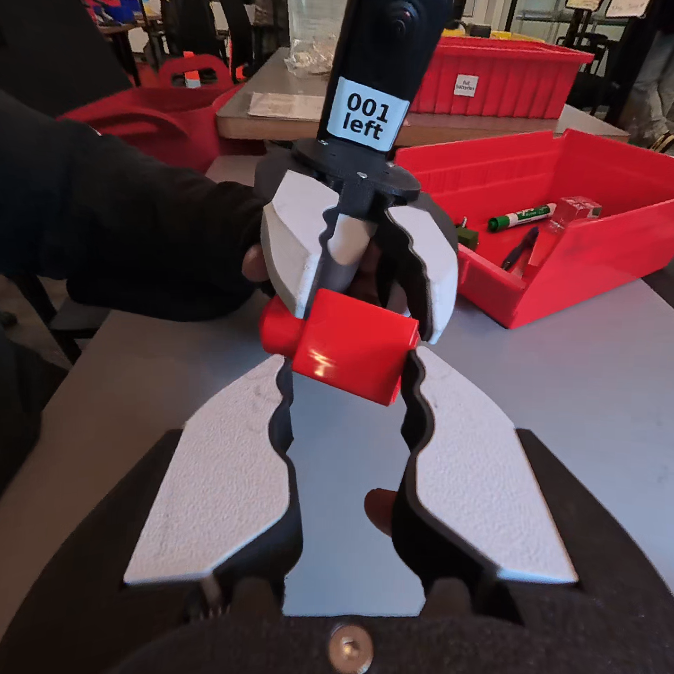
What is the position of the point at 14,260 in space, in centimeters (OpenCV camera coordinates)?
(-27.6, -6.2, 34.9)

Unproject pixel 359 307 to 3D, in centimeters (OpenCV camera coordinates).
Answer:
(0.8, -0.9, 13.4)

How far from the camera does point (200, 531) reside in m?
0.066

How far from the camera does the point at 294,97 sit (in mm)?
868

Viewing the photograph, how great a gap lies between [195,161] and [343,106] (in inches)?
24.56

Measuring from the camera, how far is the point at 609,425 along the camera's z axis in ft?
0.874

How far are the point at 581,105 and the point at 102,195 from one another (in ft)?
12.720

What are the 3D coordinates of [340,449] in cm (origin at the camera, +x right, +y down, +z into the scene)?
(0.3, 7.7, 24.7)

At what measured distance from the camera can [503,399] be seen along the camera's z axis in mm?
285

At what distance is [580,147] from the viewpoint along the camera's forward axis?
0.517 metres

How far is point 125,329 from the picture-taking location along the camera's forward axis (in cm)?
34.4

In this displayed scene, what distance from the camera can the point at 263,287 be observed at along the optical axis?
315mm

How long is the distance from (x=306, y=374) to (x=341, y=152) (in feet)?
0.483

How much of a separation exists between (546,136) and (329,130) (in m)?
0.414

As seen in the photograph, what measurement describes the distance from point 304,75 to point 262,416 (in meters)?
1.209

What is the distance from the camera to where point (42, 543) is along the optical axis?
198 millimetres

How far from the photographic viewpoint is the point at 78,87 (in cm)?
90.4

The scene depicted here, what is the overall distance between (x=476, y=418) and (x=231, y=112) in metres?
0.795
